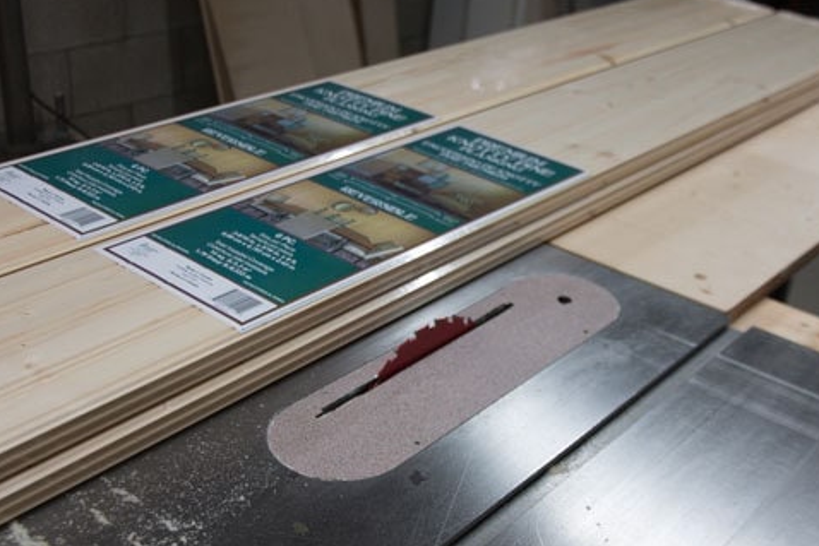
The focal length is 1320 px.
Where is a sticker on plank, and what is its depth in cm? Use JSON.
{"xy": [338, 223], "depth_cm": 110.2}
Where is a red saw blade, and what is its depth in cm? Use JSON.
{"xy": [424, 344], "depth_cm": 102.6}
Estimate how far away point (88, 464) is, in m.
0.878
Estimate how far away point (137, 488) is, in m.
0.879
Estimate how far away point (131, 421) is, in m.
0.905
